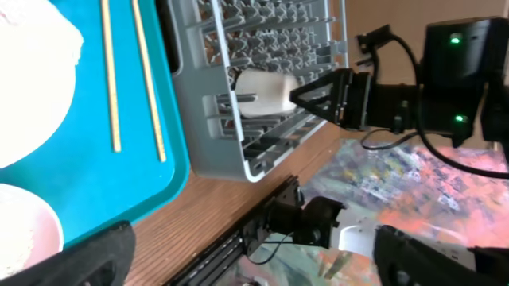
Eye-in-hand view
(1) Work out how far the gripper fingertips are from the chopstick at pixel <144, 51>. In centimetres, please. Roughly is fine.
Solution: 30
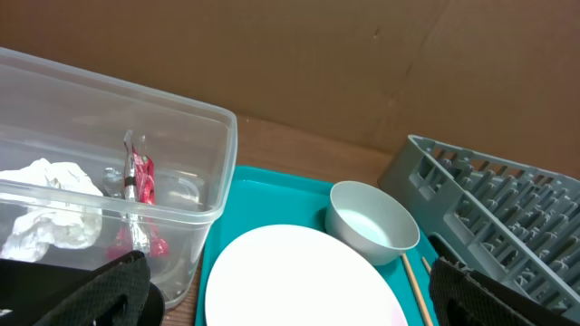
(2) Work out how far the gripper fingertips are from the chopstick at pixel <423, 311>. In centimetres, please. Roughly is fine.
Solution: 29
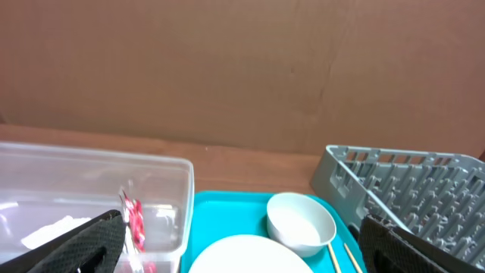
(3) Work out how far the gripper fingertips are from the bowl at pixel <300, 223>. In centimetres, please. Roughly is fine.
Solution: 40
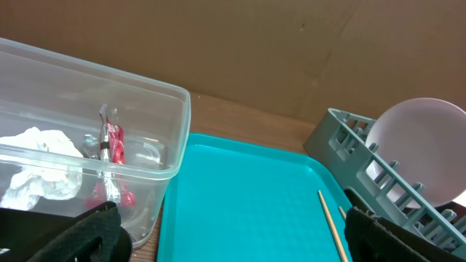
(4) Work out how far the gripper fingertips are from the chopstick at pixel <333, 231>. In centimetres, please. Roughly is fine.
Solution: 31
